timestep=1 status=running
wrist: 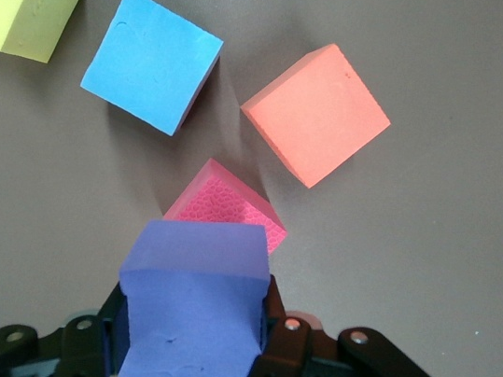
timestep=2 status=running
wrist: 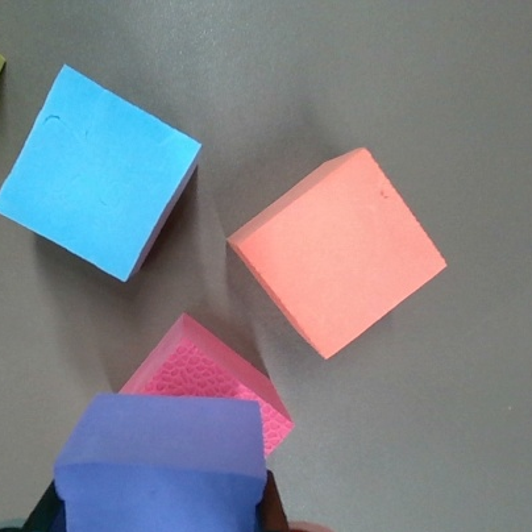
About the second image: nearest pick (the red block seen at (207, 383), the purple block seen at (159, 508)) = the purple block
